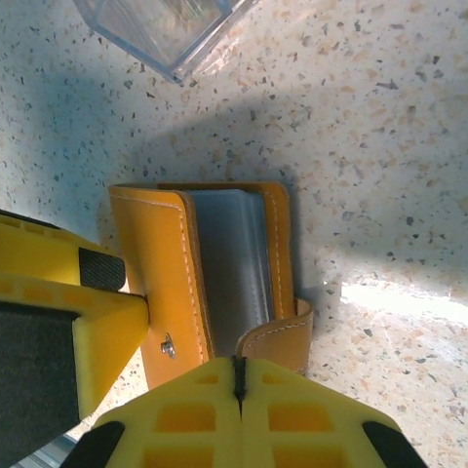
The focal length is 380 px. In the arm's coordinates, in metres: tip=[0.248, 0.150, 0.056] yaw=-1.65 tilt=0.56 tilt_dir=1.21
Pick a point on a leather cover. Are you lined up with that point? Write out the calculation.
Leather cover: pixel (153, 216)
Spot straight below the gripper: (282, 335)
Offset right in the image: about -0.049 m
Offset up in the image: about 0.030 m
Image right, in the arm's axes = (cos(yaw), sin(yaw)) = (cos(-1.65), sin(-1.65)) = (-0.079, -0.997)
Image up, in the arm's axes = (-sin(yaw), cos(yaw)) = (0.997, -0.079)
Move = offset right * image right + offset up * image up = -0.049 * (-0.079, -0.997) + 0.030 * (0.997, -0.079) = (0.034, 0.046) m
Goal = tip + move = (0.248, 0.150) + (0.034, 0.046) = (0.282, 0.196) m
Distance to move = sqrt(0.034^2 + 0.046^2) = 0.057 m
Lined up (within 0.02 m)? 0.057 >= 0.02, so no
